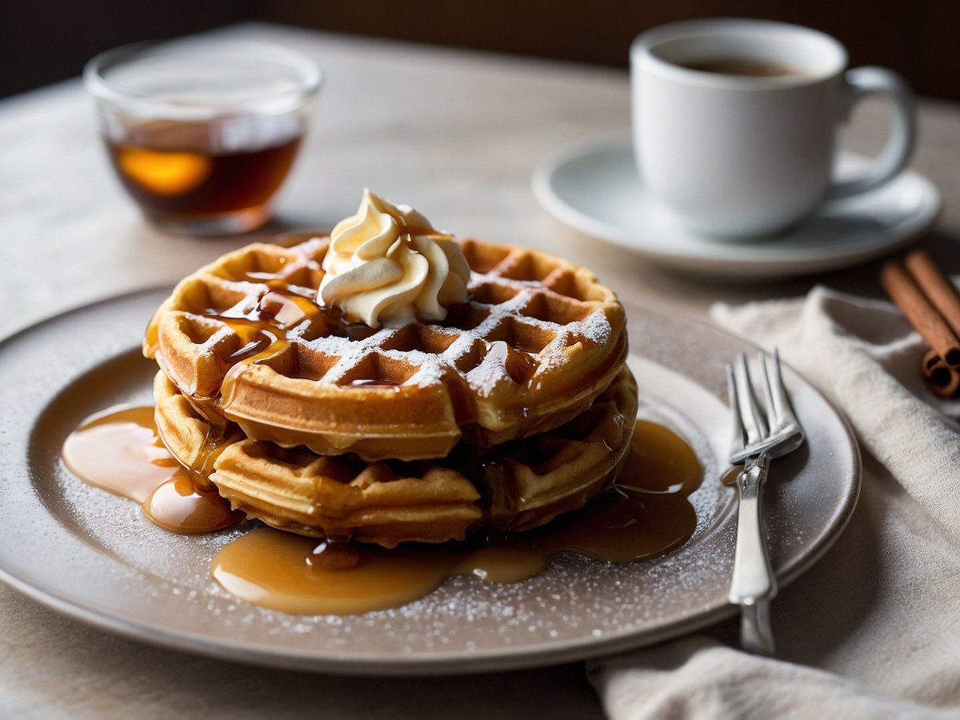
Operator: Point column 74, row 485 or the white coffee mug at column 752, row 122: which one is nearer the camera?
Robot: Going with point column 74, row 485.
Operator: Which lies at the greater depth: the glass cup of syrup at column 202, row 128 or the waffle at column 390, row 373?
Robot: The glass cup of syrup lies farther out.
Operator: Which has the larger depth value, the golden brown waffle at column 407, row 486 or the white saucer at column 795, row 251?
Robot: the white saucer
